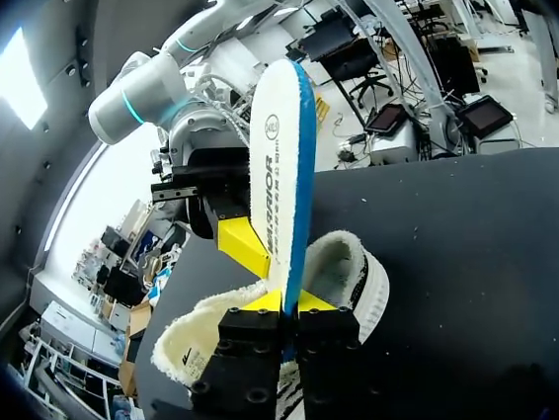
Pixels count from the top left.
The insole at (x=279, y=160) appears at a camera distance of 9.0 cm.
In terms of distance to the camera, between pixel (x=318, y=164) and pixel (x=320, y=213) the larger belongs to pixel (x=318, y=164).
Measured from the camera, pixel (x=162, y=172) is 181.3 cm away.
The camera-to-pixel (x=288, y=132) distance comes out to 8.1 cm.
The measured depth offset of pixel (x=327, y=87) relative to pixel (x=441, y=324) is 315.7 cm.
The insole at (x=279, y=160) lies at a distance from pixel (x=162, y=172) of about 210.6 cm.
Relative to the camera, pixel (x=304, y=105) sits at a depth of 7.3 cm.
